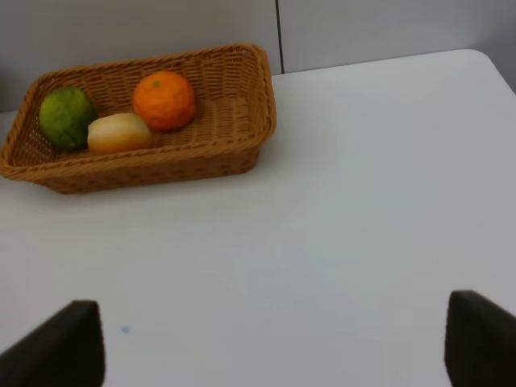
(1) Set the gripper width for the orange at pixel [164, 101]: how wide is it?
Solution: Roughly 7.1 centimeters.
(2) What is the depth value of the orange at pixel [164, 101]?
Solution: The orange at pixel [164, 101] sits about 56.4 centimeters away.
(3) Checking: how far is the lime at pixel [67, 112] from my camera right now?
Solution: That's 55.3 centimeters.
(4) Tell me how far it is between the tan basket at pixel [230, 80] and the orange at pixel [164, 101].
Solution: 10.6 centimeters or so.
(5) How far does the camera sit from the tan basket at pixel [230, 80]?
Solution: About 62.9 centimeters from the camera.
